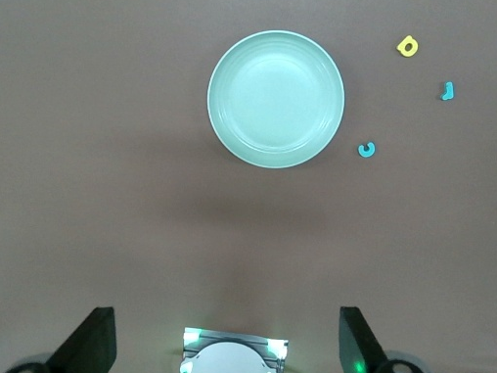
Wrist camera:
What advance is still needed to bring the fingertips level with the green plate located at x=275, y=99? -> Approx. 41.3 centimeters
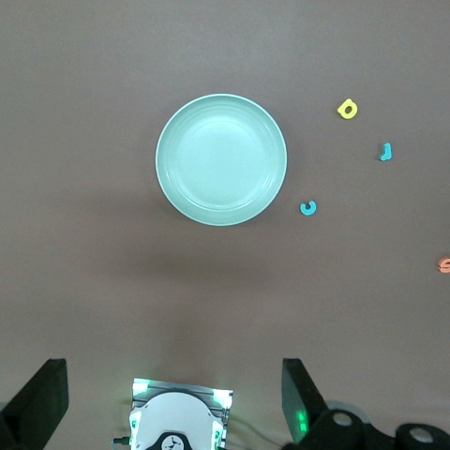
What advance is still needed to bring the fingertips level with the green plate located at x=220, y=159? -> Approx. 41.3 centimeters
